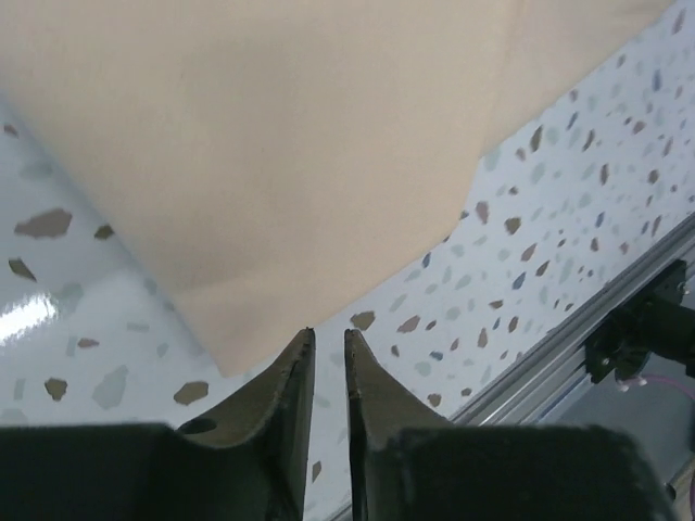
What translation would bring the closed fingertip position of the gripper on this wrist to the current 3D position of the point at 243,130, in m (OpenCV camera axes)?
(-0.043, -0.085, 0.045)

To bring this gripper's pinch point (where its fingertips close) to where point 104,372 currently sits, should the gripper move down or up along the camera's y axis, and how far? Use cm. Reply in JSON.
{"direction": "down", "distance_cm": 3.0}

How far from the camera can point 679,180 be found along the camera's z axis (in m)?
0.484

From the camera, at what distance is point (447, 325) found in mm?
338

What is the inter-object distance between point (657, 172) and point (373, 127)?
39.5cm

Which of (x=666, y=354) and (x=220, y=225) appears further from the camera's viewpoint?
(x=666, y=354)

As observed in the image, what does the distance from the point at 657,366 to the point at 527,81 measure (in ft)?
1.693

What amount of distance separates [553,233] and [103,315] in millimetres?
353

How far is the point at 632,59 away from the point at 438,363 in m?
0.315

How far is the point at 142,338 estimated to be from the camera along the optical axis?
0.703ft

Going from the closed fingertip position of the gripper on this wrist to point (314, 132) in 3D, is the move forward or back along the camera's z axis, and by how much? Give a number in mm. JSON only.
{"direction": "forward", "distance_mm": 56}

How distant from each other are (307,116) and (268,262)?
7.5cm

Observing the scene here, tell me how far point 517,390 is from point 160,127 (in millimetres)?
395

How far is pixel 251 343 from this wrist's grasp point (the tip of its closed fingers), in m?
0.104

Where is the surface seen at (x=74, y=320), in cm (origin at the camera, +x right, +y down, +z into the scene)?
(-13.1, 2.6, 19.5)

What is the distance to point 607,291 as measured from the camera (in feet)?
1.537

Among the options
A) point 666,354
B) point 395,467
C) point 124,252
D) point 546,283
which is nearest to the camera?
point 395,467

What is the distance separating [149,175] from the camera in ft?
0.622

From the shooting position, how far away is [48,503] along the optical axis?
3.0cm

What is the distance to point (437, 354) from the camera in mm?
342

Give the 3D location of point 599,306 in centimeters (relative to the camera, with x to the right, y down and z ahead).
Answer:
(27.4, 4.8, 46.9)

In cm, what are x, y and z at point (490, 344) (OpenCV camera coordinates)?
(12.2, 7.2, 37.8)

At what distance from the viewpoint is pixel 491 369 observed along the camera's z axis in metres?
0.391

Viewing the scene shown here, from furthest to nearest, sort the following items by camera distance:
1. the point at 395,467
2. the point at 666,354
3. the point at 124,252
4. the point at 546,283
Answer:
the point at 666,354 > the point at 546,283 > the point at 124,252 > the point at 395,467

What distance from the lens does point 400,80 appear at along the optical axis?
0.706ft

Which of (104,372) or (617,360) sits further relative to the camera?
(617,360)

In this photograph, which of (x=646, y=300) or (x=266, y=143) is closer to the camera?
(x=266, y=143)
